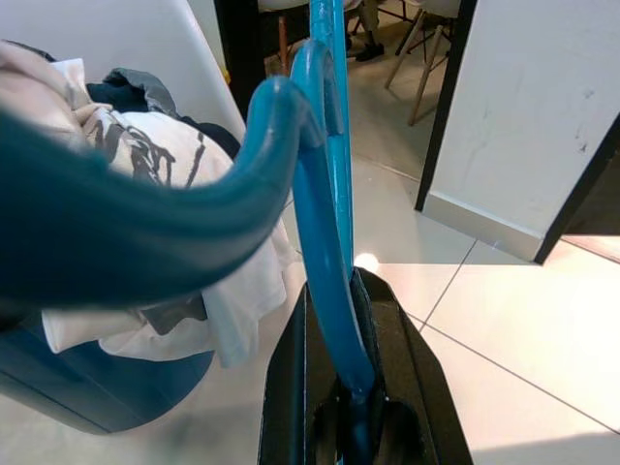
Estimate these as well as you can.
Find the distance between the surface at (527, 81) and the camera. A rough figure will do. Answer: Maybe 82 centimetres.
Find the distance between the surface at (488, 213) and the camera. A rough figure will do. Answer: Maybe 102 centimetres.
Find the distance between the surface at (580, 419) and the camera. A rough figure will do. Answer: Maybe 79 centimetres.
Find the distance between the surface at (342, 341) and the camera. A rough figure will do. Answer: Maybe 6 centimetres.
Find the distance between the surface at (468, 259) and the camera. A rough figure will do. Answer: Maybe 104 centimetres.
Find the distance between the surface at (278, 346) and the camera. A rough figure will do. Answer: Maybe 8 centimetres.
